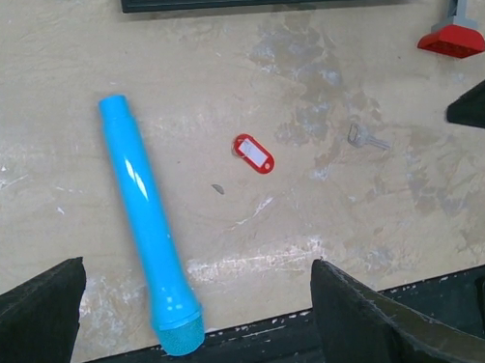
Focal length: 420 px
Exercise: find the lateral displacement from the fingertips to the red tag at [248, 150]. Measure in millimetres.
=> Right by 37 mm.
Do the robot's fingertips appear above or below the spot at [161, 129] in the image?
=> Below.
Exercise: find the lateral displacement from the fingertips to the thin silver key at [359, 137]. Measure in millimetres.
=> Right by 160 mm.
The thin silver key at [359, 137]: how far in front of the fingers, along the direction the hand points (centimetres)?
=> 26.7 cm.
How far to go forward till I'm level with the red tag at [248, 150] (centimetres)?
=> 23.1 cm.
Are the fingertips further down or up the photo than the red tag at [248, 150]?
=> Down.
